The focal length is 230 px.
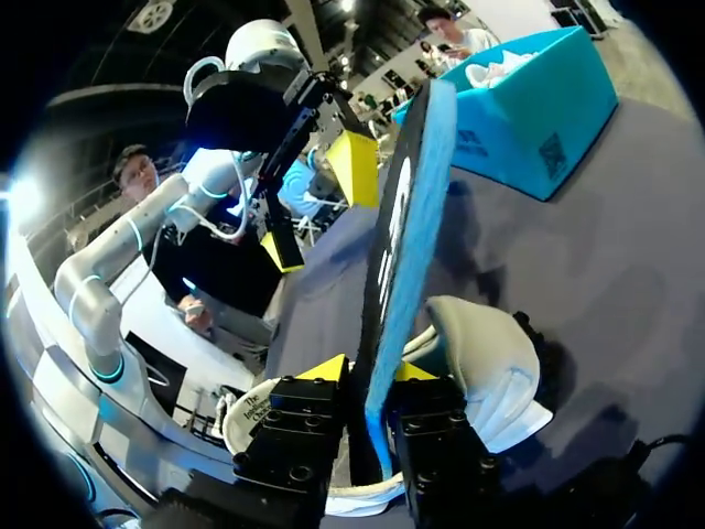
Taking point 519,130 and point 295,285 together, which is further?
point 295,285

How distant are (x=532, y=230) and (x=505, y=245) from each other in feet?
0.120

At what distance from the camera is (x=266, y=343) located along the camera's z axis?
99.62 inches

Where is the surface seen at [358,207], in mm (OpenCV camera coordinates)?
(-28, -194, 692)

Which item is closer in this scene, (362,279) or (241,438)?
(241,438)

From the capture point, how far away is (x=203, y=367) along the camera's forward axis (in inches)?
87.27

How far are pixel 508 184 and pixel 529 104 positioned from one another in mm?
130

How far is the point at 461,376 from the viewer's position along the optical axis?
0.259ft

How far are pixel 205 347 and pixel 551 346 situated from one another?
337.9 cm

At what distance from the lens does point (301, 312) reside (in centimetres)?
56.0

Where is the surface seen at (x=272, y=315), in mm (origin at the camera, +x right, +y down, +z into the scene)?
(-371, 174, 839)

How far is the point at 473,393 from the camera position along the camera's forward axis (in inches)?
3.04

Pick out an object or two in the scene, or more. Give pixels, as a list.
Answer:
- insole (401, 220)

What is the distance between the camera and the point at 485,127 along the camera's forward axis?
0.628 feet

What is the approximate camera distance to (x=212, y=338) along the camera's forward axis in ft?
8.246

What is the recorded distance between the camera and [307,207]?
3094 millimetres

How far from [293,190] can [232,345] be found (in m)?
2.228

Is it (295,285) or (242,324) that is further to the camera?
(242,324)
